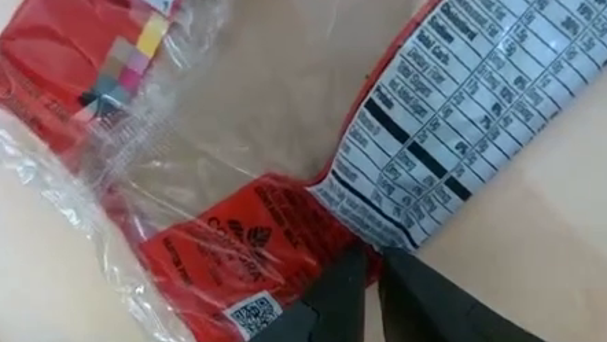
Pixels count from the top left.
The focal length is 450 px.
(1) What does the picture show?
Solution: A dark gripper is at a crumpled, partly clear plastic wrapper with red printed areas and a white nutrition table, lying on a pale surface.
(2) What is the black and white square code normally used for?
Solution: It is scanned with a phone or reader to open a link or get information.
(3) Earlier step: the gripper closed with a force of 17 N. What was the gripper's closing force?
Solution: 17 N
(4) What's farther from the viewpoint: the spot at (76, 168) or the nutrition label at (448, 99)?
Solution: The spot at (76, 168).
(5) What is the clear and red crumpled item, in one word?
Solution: Wrapper
